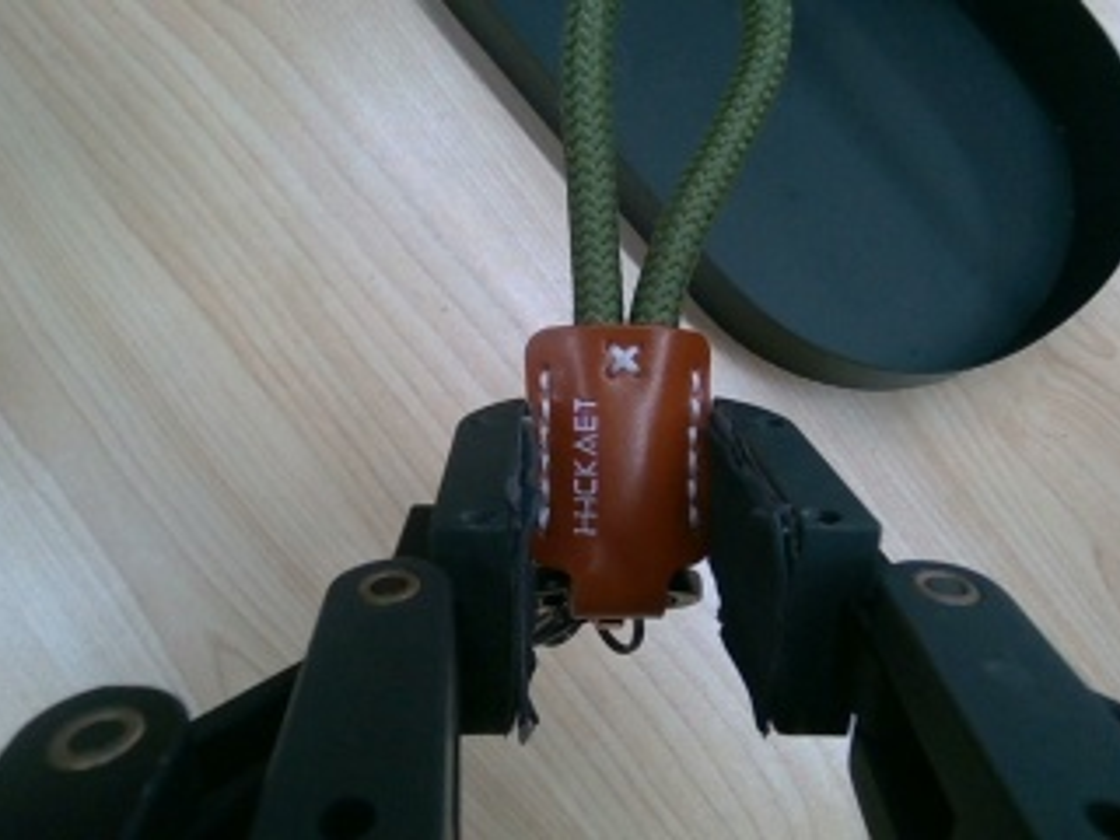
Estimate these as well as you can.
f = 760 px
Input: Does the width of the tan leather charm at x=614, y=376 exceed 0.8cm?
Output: Yes.
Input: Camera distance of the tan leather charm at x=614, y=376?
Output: Roughly 8.4cm from the viewpoint.
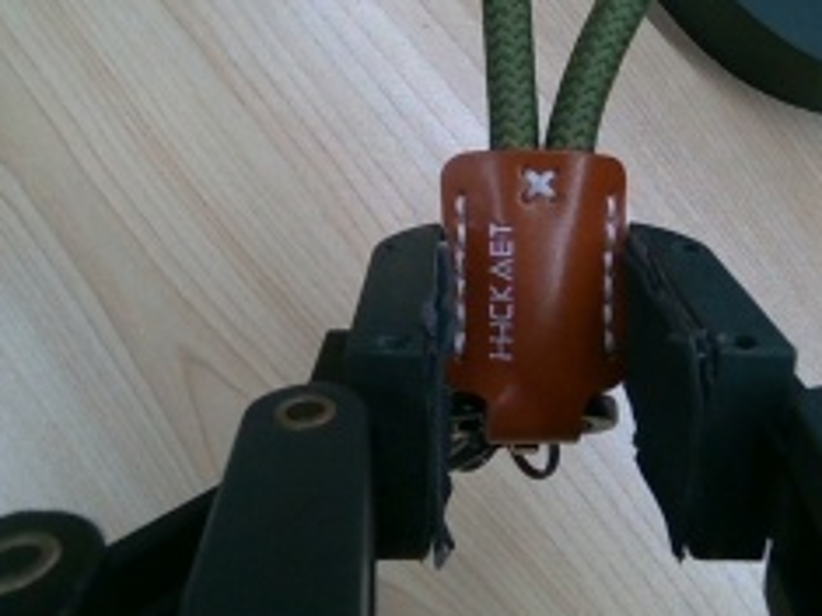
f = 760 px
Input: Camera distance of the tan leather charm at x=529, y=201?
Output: Roughly 8.4cm from the viewpoint.
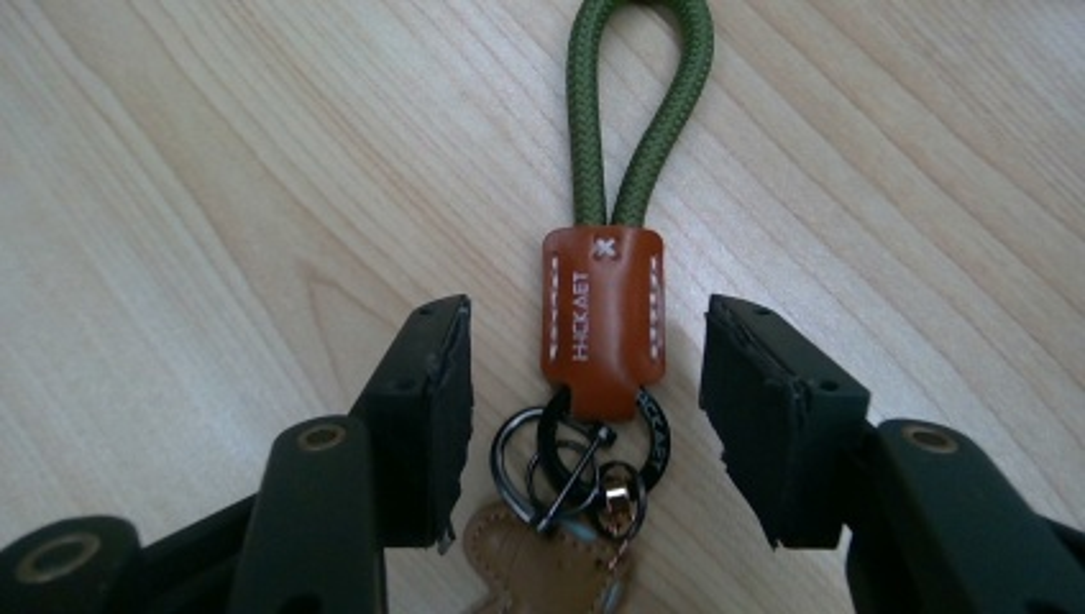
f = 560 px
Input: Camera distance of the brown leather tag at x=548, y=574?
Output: Roughly 11.3cm from the viewpoint.
